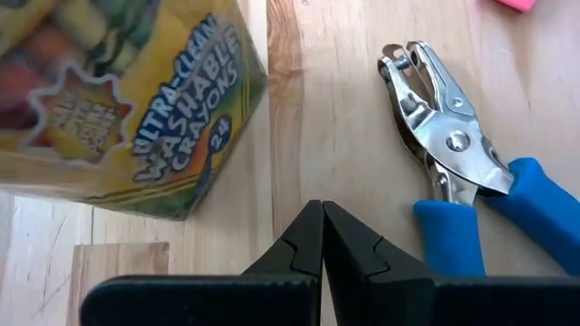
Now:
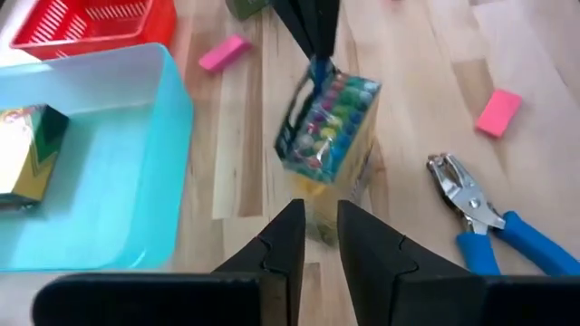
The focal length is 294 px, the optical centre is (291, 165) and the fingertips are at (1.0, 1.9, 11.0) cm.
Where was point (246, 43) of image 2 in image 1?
out of view
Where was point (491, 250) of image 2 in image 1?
[476, 231]
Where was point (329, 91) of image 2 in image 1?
out of view
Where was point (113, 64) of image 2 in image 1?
out of view
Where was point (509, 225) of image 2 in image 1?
[520, 187]
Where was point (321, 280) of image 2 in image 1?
[169, 264]
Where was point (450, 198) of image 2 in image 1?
[413, 131]
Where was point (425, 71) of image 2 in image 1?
out of view
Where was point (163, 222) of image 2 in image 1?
out of view
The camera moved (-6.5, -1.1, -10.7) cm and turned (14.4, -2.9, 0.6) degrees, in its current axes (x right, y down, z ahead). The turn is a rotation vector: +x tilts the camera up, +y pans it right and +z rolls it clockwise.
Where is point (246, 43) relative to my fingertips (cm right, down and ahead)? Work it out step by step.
Same point in image 1: out of view, so can't triangulate
Depth ≈ 31.5 cm
Right of the camera = (x - centre x) · depth / focal length = (246 - 291) · 31.5 / 294 = -4.8 cm
Down from the camera = (y - centre y) · depth / focal length = (43 - 165) · 31.5 / 294 = -13.1 cm
Offset = (right, down, depth) - fingertips = (-4.8, -13.1, 31.5) - (1.0, 1.9, 11.0) = (-5.8, -15.0, 20.5) cm
Between the fingers? no
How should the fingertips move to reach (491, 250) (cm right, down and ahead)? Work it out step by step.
Same point in image 1: (476, 231)
Lens distortion: small
Corrected for the turn = (476, 231) rotated by (-14.4, 2.9, -0.6) degrees = (518, 317)
Shift in y = 317 - 250 = 67 px
Pixels from centre = 317 - 165 = 152 px
Depth = (focal length · move down - pixels from centre · move ahead) / shift = (294 · (-1.1) - 152 · (-10.7)) / 67 = (-323.4 - (-1626.4)) / 67 = 1303 / 67 = 19.4 cm
Right of the camera ≈ 13.4 cm
Down from the camera ≈ 5.6 cm
Offset = (right, down, depth) - fingertips = (13.4, 5.6, 19.4) - (1.0, 1.9, 11.0) = (12.4, 3.7, 8.4) cm
Between the fingers? no
